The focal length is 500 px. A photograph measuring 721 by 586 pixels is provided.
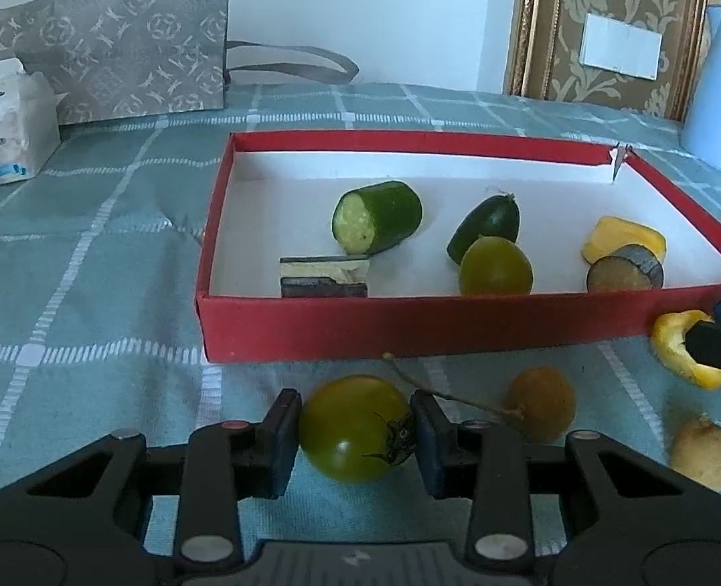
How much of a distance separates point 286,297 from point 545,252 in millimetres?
172

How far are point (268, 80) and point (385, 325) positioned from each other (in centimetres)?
51.5

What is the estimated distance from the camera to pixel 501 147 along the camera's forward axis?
1.180 feet

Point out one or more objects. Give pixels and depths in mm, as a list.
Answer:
- shallow red cardboard tray (428, 328): 197 mm
- pale round fruit (703, 452): 143 mm
- brown stemmed longan (541, 402): 168 mm
- checked green tablecloth (59, 271): 238 mm
- green tomato (354, 426): 130 mm

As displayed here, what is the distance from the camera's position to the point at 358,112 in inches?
19.49

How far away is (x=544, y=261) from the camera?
0.910 ft

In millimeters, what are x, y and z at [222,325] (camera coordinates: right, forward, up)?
(-52, 182, -12)

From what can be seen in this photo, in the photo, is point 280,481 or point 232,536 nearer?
point 232,536

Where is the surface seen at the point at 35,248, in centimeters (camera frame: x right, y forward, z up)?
(-19.3, 25.2, 2.5)

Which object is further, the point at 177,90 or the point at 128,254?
the point at 177,90

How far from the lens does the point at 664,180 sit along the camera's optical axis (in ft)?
1.079

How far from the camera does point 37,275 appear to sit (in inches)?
9.18

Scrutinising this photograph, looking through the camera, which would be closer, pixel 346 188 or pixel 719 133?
pixel 346 188

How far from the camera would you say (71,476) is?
0.079 m

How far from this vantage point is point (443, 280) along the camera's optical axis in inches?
10.00

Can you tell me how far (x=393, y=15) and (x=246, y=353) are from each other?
0.702 metres

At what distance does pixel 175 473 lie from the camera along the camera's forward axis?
9.3 cm

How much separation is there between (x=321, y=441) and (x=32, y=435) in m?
0.116
